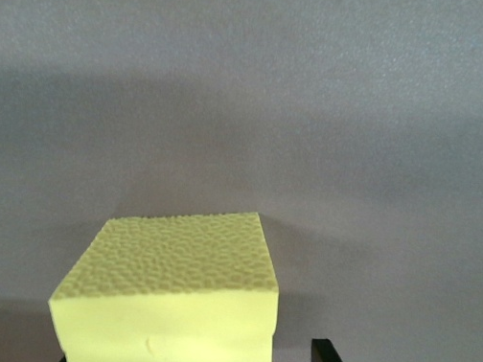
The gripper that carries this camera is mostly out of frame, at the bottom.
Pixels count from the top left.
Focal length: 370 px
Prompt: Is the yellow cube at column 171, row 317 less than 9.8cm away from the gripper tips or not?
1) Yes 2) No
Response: 1)

